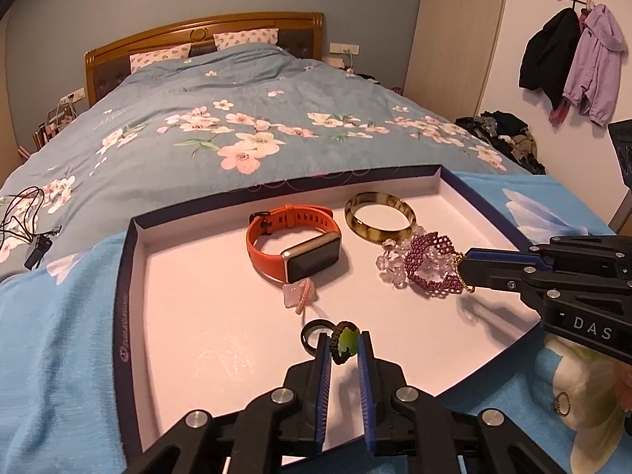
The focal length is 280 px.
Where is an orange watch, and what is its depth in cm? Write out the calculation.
Position in the image: (307, 258)
Edge pixels: (248, 254), (340, 230)
Size in pixels = √((340 - 248)² + (254 - 230)²) = 95 px
Real size ≈ 6.2 cm
Distance = focal length × real size / size in pixels = 280 × 6.2 / 95 = 18.3 cm
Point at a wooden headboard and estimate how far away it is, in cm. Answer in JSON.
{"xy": [299, 29], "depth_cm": 144.2}
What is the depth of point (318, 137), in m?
0.54
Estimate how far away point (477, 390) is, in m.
0.14
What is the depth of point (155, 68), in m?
1.07
